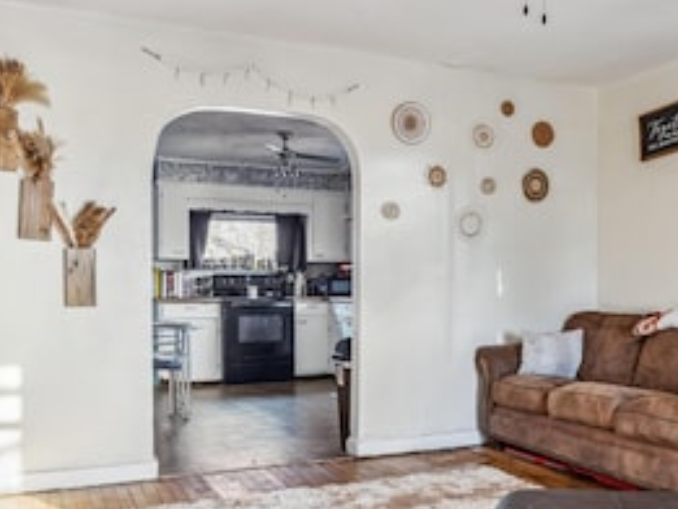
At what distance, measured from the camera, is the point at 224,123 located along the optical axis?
23.4 feet

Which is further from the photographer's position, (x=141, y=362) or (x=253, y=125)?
(x=253, y=125)

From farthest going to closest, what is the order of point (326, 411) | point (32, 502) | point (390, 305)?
point (326, 411) → point (390, 305) → point (32, 502)

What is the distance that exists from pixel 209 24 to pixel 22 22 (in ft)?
2.94

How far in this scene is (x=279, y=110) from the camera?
4696mm

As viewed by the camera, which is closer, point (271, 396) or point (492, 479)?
point (492, 479)

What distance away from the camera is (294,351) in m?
8.86

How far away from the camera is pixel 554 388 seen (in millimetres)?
4181

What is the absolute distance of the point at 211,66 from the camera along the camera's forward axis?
4577 mm

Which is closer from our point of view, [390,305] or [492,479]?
[492,479]

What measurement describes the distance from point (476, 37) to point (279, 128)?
3.14 meters

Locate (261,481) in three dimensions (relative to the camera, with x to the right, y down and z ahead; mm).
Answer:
(-390, 1209, 4115)

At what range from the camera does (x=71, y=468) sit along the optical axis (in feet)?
13.8

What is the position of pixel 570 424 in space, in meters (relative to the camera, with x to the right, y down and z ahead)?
(1.25, 0.92, 3.97)

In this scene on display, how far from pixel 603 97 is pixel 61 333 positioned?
3799mm

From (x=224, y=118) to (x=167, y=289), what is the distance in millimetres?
2817

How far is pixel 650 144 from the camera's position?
485 cm

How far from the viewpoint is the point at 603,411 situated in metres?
3.70

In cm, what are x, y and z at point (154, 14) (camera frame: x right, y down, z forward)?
(-91, -123, 432)

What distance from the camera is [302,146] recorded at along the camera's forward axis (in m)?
8.04

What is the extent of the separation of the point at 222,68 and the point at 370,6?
3.31ft

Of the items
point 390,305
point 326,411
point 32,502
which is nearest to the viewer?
point 32,502

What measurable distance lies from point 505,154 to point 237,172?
4627mm
